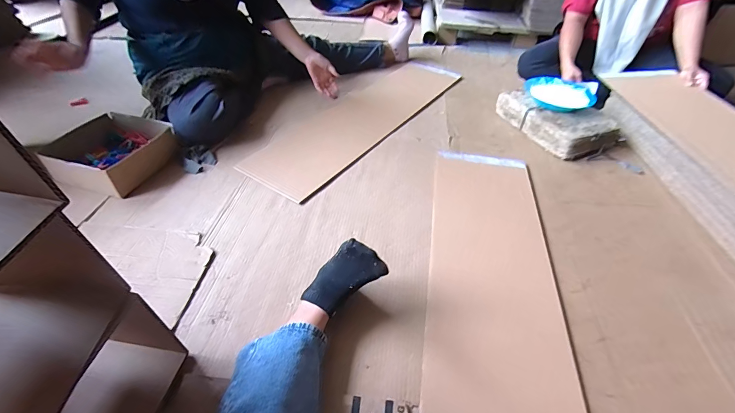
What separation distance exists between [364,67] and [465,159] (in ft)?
2.215

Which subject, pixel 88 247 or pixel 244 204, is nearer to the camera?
pixel 88 247

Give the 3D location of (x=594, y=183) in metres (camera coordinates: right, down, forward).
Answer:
(0.614, -0.062, 0.947)

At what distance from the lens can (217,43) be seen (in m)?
1.061

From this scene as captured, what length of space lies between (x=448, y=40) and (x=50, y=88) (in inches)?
58.77

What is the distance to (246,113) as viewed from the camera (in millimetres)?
1147

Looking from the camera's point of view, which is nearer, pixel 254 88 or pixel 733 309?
pixel 733 309

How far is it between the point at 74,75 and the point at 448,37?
1437 millimetres

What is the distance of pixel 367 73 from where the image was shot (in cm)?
143.2

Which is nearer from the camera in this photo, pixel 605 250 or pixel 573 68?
pixel 605 250

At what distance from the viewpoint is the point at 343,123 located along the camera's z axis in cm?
112.9

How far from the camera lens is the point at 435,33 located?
5.177ft

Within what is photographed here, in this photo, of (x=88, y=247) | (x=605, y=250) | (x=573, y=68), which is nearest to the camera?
(x=88, y=247)

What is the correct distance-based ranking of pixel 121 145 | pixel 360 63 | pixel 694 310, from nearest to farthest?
pixel 694 310, pixel 121 145, pixel 360 63

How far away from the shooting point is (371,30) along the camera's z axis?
169.9cm

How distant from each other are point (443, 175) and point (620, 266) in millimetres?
445

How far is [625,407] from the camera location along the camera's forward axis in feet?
1.843

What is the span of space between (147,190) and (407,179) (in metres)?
0.674

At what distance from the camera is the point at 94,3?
0.966 metres

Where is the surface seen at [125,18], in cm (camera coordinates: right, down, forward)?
(-78.9, -61.5, 114.0)

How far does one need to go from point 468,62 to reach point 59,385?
1.568 meters

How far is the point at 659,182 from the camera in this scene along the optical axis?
92.9cm

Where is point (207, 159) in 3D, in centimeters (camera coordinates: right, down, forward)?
(-45.4, -13.3, 98.9)
